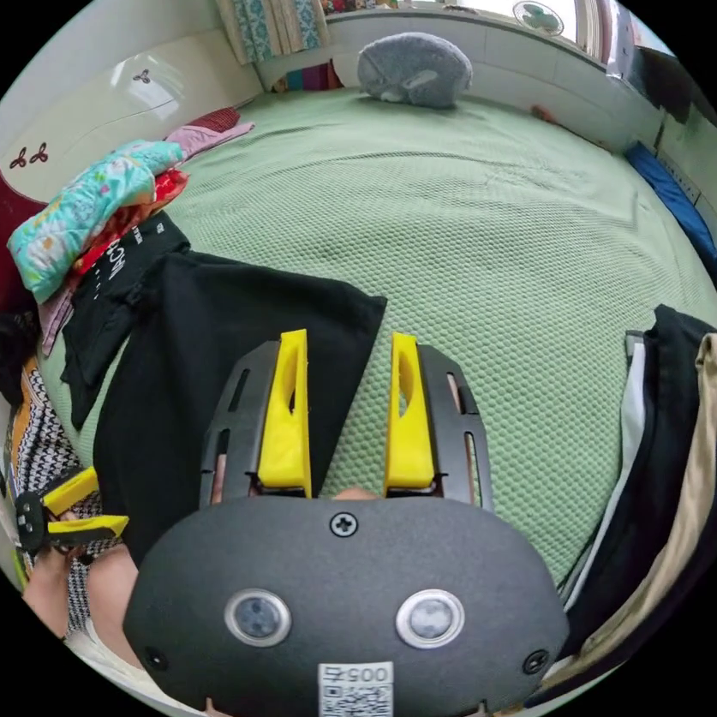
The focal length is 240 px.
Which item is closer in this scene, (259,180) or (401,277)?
(401,277)

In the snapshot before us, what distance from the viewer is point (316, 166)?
332 millimetres

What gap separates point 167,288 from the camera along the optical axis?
0.225m

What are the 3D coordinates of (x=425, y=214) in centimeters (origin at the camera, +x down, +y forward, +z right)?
(-17.5, 25.4, 8.3)

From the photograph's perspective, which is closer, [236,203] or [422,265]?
[422,265]

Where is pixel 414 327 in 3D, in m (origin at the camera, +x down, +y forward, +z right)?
(-0.027, 0.208, 0.050)

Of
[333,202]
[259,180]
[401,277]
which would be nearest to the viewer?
[401,277]

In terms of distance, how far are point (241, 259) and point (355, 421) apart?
23.5 cm

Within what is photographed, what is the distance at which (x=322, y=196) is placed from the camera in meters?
0.288

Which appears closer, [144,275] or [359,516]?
[359,516]

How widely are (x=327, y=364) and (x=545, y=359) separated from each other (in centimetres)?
19.4

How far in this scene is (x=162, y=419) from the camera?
192mm

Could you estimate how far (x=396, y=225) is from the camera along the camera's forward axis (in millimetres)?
250

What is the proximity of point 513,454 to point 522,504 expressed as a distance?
0.043 m

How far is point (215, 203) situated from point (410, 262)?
1.247 ft

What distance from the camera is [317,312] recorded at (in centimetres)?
21.0

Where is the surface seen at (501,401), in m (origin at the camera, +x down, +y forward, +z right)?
(0.036, 0.173, 0.116)

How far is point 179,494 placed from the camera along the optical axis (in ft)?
0.545

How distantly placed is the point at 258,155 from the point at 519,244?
594 mm

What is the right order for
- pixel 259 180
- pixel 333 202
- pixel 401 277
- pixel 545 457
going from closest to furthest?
pixel 545 457
pixel 401 277
pixel 333 202
pixel 259 180

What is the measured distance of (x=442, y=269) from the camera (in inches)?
8.92

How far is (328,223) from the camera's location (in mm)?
263

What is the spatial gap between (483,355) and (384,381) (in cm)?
8.9
